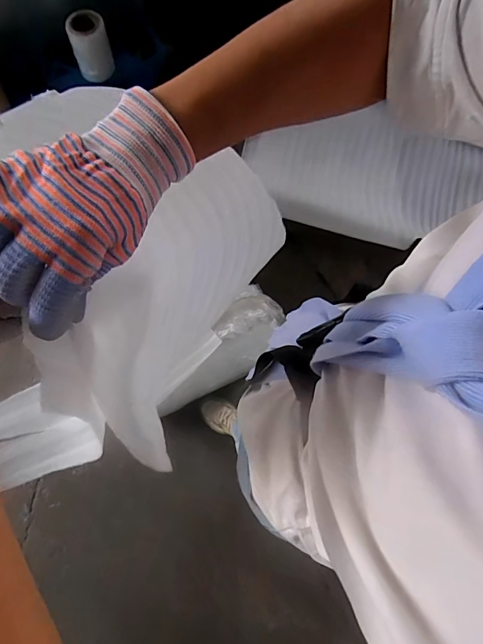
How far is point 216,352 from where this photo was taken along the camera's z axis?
3.826 feet

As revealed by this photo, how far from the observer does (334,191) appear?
129.7cm

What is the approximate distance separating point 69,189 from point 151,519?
1.349 m

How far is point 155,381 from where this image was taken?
3.536 feet

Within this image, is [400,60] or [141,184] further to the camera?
[400,60]

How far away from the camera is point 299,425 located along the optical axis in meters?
0.374

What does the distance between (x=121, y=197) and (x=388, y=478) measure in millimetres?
191

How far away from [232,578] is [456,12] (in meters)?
1.409

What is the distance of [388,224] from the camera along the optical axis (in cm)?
137.6

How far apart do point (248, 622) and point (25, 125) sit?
1521 mm

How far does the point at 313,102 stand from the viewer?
26.4 cm

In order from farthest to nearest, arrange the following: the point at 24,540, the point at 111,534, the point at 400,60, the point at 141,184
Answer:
the point at 111,534, the point at 24,540, the point at 400,60, the point at 141,184

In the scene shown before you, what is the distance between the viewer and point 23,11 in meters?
1.192

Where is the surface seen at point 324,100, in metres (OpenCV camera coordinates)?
(0.054, -0.147, 0.267)

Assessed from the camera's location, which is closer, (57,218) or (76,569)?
(57,218)

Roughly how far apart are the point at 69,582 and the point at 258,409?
3.727 ft

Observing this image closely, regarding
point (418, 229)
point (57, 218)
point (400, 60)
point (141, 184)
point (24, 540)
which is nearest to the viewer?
point (57, 218)

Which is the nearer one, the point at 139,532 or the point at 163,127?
the point at 163,127

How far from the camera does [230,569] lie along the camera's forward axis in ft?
4.064

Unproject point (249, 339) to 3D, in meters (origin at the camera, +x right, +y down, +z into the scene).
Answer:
(0.020, 0.054, 1.184)

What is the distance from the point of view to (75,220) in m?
0.178

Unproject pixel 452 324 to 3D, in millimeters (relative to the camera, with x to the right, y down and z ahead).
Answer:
(95, 1, 187)

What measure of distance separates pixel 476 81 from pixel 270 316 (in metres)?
1.002
